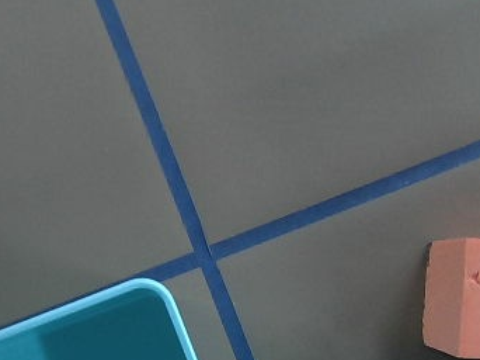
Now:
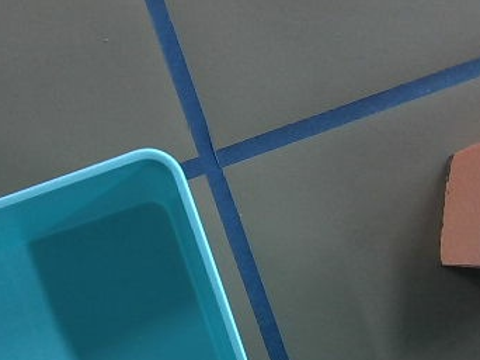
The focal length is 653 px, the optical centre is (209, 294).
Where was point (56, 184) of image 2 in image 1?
[61, 313]
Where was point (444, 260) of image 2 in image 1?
[426, 341]
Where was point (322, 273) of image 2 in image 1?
[312, 355]
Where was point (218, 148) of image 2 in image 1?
[211, 243]
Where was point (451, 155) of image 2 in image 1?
[430, 243]
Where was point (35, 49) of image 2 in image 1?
[42, 159]
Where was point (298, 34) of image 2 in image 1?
[283, 135]
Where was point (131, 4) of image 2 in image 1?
[128, 115]
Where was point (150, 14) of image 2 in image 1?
[146, 123]
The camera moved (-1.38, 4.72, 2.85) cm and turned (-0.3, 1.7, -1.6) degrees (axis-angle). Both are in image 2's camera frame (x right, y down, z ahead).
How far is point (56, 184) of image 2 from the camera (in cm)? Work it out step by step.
Match in image 1: (61, 313)
Lens distortion: small
Without the rotation = (61, 313) rotated by (0.3, -1.7, 1.6) degrees = (40, 305)
Parallax in y = 305 - 184 = 121 px
Pixels from centre = 305 - 294 = 11 px
Depth = (focal length * move down - pixels from centre * move ahead) / parallax = (653 * 4.72 - 11 * 2.85) / 121 = (3082.16 - 31.35) / 121 = 3050.81 / 121 = 25.2 cm
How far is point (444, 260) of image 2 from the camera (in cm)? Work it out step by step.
Match in image 1: (426, 341)
Lens distortion: small
Without the rotation = (426, 341) rotated by (0.3, -1.7, 1.6) degrees = (403, 343)
Parallax in y = 343 - 260 = 83 px
Pixels from centre = 343 - 294 = 49 px
Depth = (focal length * move down - pixels from centre * move ahead) / parallax = (653 * 4.72 - 49 * 2.85) / 83 = (3082.16 - 139.65) / 83 = 2942.51 / 83 = 35.5 cm
